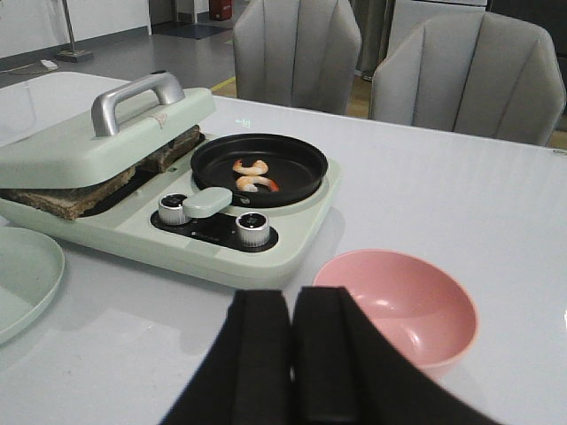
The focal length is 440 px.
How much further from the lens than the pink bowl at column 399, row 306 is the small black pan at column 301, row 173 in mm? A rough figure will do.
About 147 mm
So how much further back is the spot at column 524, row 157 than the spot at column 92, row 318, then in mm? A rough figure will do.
About 352 mm
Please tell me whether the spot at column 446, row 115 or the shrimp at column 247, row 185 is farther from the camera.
The spot at column 446, row 115
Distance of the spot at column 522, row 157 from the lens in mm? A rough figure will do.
About 760 mm
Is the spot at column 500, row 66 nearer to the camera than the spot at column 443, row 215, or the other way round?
The spot at column 443, row 215
